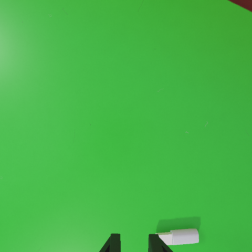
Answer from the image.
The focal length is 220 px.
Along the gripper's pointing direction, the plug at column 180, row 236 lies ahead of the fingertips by 12 cm.
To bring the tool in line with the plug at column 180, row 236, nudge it right.
